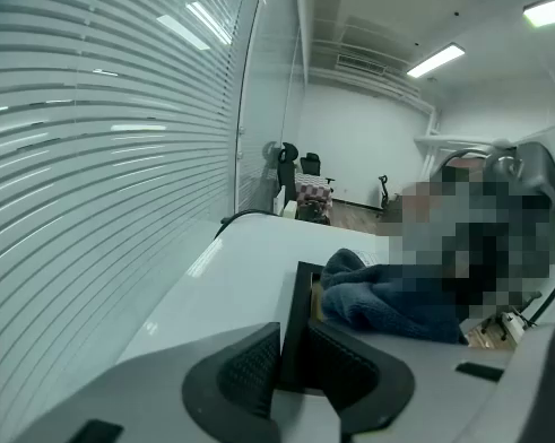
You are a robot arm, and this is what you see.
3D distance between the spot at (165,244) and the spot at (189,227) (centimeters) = 10
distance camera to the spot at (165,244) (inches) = 15
